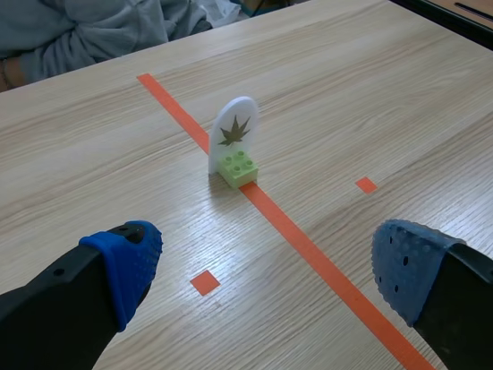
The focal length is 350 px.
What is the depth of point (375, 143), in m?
0.434
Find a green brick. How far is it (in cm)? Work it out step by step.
Position in the image: (239, 170)
Endpoints: (222, 176), (253, 162)
Apparent span = √((253 − 222)² + (176 − 162)²) = 34 px
Actual span ≈ 3.6 cm
Depth = focal length × actual span / apparent span = 350 × 3.6 / 34 = 37.1 cm
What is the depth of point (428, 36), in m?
0.594
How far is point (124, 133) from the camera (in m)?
0.423
